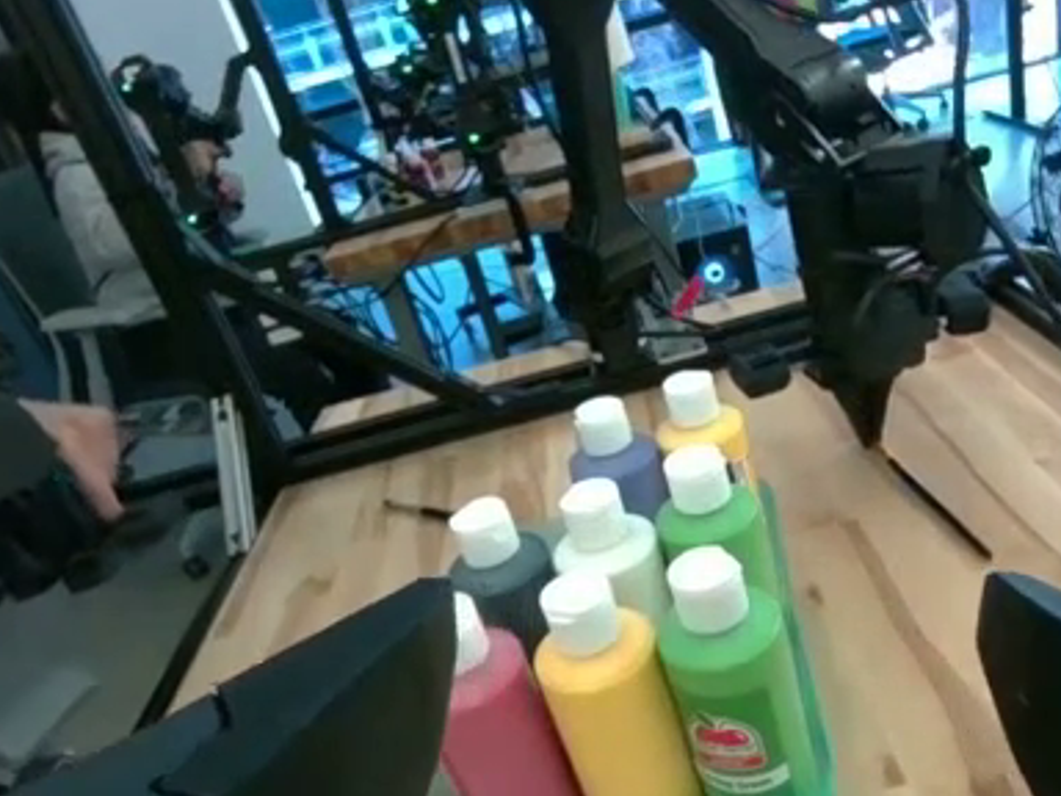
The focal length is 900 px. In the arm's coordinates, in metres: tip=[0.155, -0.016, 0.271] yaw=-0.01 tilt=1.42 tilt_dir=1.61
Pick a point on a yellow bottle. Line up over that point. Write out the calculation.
Yellow bottle: at (600, 678)
Spot straight below the gripper: below the image
Offset right in the image ≈ -0.077 m
Offset up in the image ≈ 0.169 m
Image right, in the arm's axes = (cos(yaw), sin(yaw)) = (cos(-0.01), sin(-0.01)) = (1.000, -0.010)
Image up, in the arm's axes = (-sin(yaw), cos(yaw)) = (0.010, 1.000)
Move = offset right · image right + offset up · image up = -0.077 · (1.000, -0.010) + 0.169 · (0.010, 1.000) = (-0.075, 0.170) m
New position = tip + move = (0.155, -0.016) + (-0.075, 0.170) = (0.080, 0.154) m
Length of the move = √((-0.075)² + 0.170²) = 0.186 m
Lined up before moving (within 0.02 m)? 0.186 ≥ 0.02, so no
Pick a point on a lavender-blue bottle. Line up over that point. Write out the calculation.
Lavender-blue bottle: at (620, 451)
Spot straight below the gripper: below the image
Offset right in the image ≈ -0.073 m
Offset up in the image ≈ 0.333 m
Image right, in the arm's axes = (cos(yaw), sin(yaw)) = (cos(-0.01), sin(-0.01)) = (1.000, -0.010)
Image up, in the arm's axes = (-sin(yaw), cos(yaw)) = (0.010, 1.000)
Move = offset right · image right + offset up · image up = -0.073 · (1.000, -0.010) + 0.333 · (0.010, 1.000) = (-0.070, 0.334) m
New position = tip + move = (0.155, -0.016) + (-0.070, 0.334) = (0.085, 0.318) m
Length of the move = √((-0.070)² + 0.334²) = 0.341 m
Lined up before moving (within 0.02 m)? 0.341 ≥ 0.02, so no
